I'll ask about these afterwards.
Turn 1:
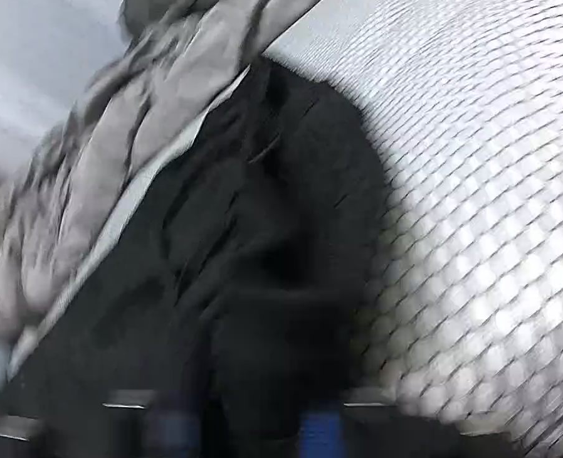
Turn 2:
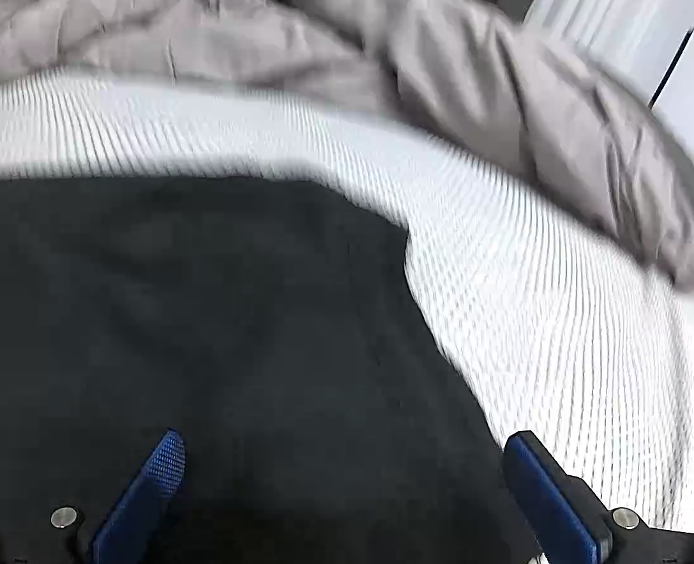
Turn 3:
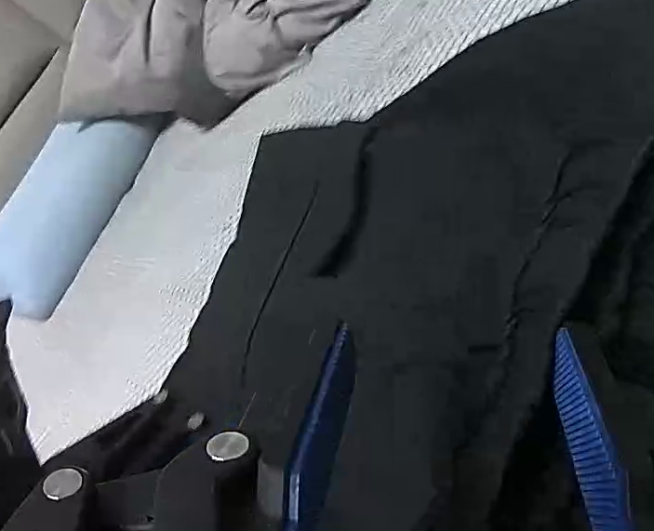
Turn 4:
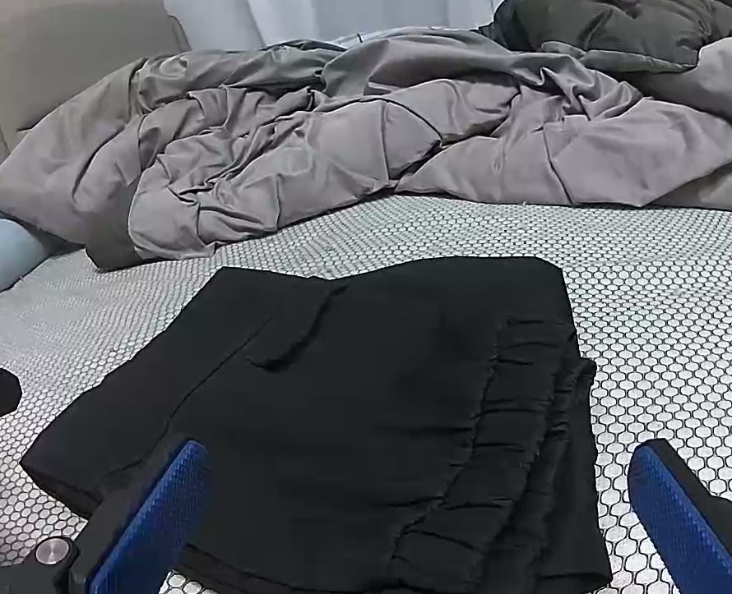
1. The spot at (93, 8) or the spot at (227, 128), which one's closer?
the spot at (227, 128)
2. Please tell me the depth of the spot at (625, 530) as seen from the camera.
approx. 6.8 in
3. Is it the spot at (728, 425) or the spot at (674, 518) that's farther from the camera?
the spot at (728, 425)
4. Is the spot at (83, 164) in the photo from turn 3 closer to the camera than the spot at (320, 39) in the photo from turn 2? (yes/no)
no
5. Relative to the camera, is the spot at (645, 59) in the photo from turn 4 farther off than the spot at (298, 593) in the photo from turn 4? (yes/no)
yes
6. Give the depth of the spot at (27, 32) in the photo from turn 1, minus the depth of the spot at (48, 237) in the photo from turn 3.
18.2 in
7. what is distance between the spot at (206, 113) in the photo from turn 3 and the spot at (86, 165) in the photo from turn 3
approx. 11.7 in
